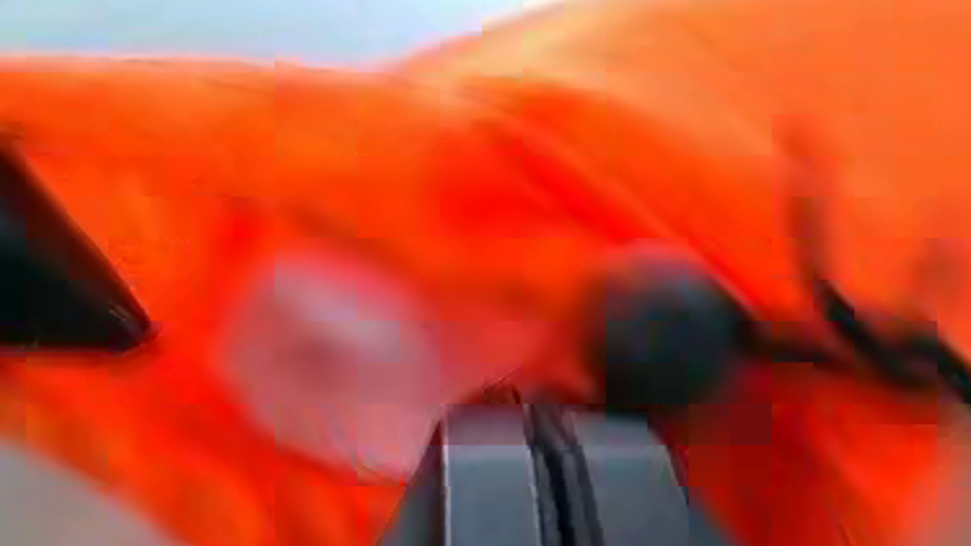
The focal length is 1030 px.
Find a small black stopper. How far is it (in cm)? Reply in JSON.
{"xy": [674, 329], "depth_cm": 9.2}
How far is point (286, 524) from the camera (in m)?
0.144
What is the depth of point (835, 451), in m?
0.107
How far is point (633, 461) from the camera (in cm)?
7.5
